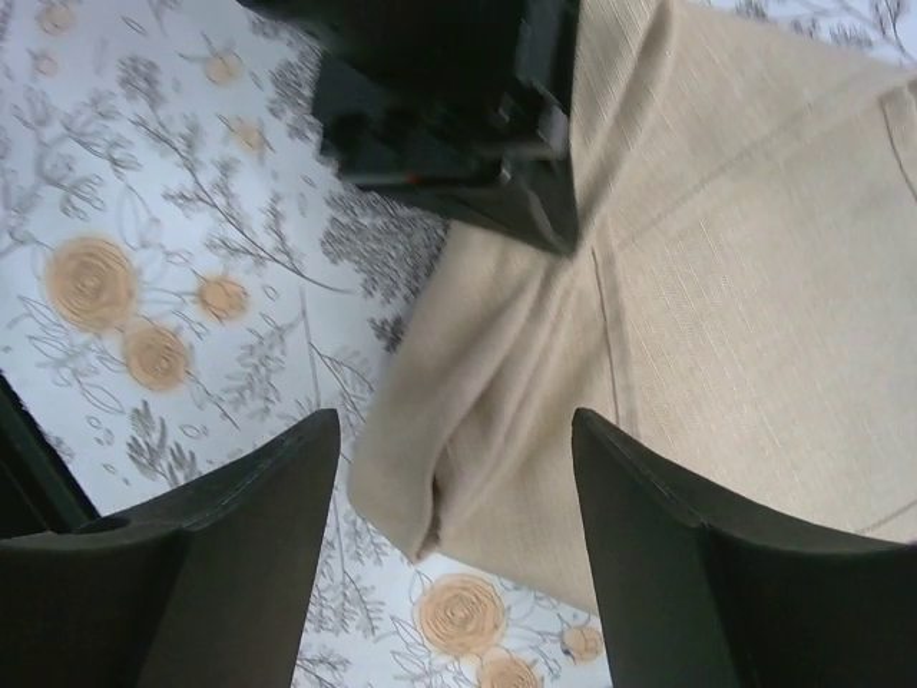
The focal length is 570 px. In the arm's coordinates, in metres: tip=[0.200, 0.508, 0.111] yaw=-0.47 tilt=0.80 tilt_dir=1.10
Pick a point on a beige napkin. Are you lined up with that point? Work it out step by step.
Beige napkin: pixel (731, 316)
Going straight down, the gripper lands at: (457, 386)
Error right in the picture: about 0.117 m
Error up in the picture: about 0.027 m
Picture right, in the arm's axes = (cos(yaw), sin(yaw)) = (cos(-0.47), sin(-0.47)) = (0.892, -0.453)
Picture up, in the arm's axes = (-sin(yaw), cos(yaw)) = (0.453, 0.892)
Move = error right * picture right + error up * picture up = 0.117 * (0.892, -0.453) + 0.027 * (0.453, 0.892) = (0.117, -0.029) m
Goal = tip + move = (0.200, 0.508) + (0.117, -0.029) = (0.317, 0.479) m
Length of the move = sqrt(0.117^2 + (-0.029)^2) = 0.121 m
Lined up (within 0.02 m)? 0.121 >= 0.02, so no
